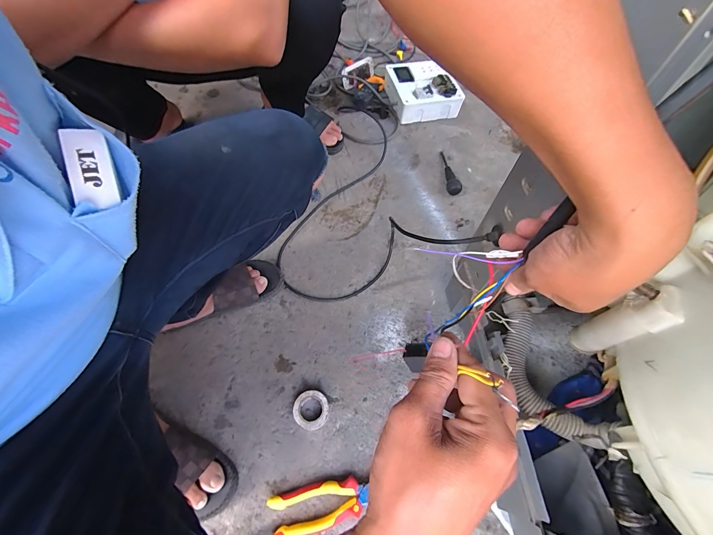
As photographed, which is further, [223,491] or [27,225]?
[223,491]

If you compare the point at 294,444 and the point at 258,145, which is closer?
the point at 258,145

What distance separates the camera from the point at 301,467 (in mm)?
508

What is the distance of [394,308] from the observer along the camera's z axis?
0.65 meters

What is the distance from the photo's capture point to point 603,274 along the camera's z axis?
18.4cm

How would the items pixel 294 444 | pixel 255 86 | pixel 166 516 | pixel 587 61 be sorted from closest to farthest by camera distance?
1. pixel 587 61
2. pixel 166 516
3. pixel 294 444
4. pixel 255 86

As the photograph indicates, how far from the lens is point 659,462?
0.29 meters

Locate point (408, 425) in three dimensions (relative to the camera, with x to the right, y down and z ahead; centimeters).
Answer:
(2.9, 9.0, 17.9)

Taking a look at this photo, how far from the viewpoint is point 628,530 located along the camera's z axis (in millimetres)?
371

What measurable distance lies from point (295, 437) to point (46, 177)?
492 mm

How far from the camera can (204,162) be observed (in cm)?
37.6

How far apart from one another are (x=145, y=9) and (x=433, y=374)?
1.616 feet

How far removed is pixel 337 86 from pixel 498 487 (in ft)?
3.58

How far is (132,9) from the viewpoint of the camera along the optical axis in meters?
0.36

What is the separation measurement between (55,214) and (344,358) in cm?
49.0

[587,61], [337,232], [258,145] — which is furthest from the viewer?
[337,232]

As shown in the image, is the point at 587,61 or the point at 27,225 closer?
the point at 587,61

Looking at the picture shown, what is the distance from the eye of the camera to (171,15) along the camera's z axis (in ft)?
1.20

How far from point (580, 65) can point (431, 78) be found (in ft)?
2.98

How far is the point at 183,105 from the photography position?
3.240 feet

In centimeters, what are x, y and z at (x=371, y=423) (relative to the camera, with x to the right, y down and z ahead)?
(2.6, 27.1, 54.4)

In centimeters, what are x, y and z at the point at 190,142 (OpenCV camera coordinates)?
(-19.6, -14.8, 37.3)

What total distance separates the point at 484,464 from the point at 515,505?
15.22 inches
